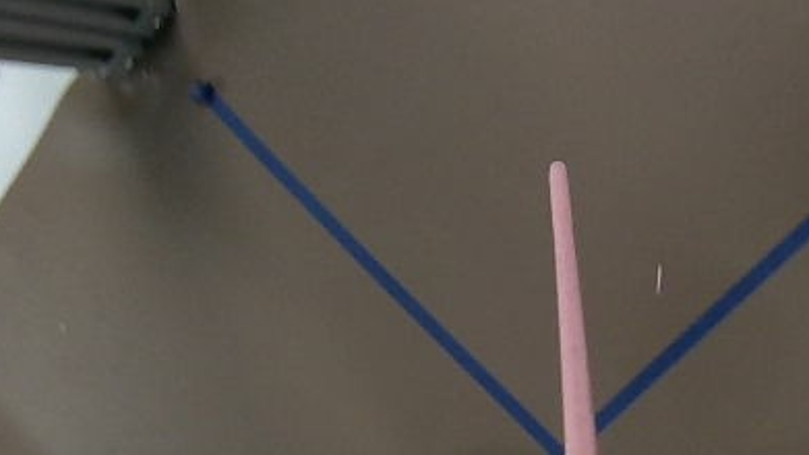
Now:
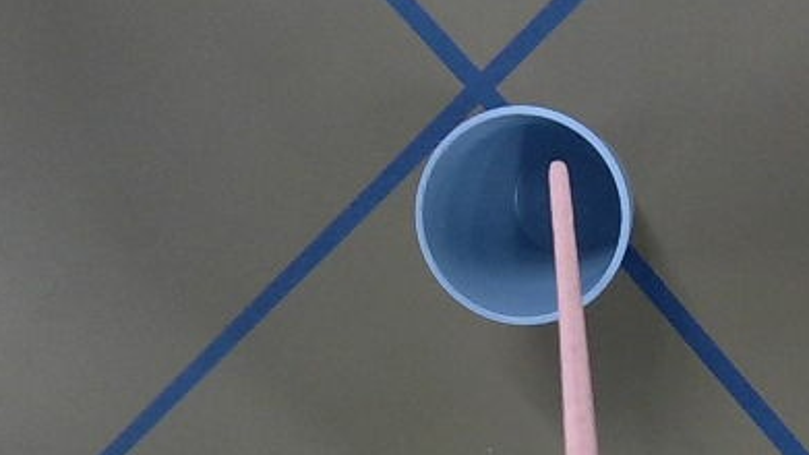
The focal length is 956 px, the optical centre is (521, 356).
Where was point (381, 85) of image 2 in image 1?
[487, 452]
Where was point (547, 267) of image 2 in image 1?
out of view
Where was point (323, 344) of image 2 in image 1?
out of view
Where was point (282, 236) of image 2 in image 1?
out of view
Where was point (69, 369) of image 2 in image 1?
out of view
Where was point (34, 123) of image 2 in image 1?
out of view
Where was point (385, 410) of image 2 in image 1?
out of view
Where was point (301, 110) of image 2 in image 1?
out of view
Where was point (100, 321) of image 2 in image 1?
out of view
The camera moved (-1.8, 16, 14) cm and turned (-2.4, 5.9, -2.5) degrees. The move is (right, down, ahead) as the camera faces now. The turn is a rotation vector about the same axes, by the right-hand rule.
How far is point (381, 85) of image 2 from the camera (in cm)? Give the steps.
Match in image 1: (487, 452)
Lens distortion: small
Without the rotation = (487, 452) rotated by (2.4, -5.9, 2.5) degrees = (385, 409)
Parallax in y = 409 − 85 = 324 px
Pixels from centre = 409 − 356 = 53 px
Depth = (focal length × move down − pixels from centre × move ahead) ÷ parallax = (956 × 16 − 53 × 14) ÷ 324 = (15296 − 742) ÷ 324 = 14554 ÷ 324 = 44.9 cm
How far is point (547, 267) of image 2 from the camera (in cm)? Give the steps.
Match in image 1: out of view, so can't triangulate
Estimated depth ≈ 43.0 cm
